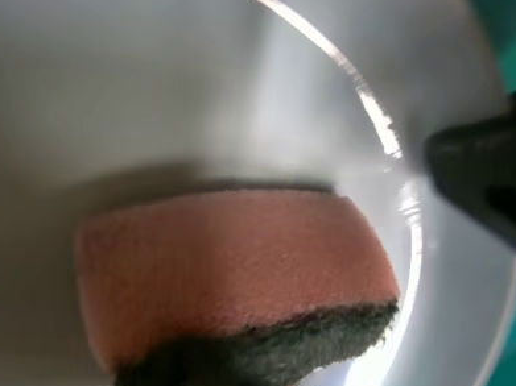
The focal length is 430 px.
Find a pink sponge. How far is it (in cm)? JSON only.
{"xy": [230, 291], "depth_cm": 7.0}
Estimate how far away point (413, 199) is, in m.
0.10
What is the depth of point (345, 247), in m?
0.08
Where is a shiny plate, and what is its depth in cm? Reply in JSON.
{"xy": [12, 194], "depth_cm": 6.7}
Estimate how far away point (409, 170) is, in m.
0.09
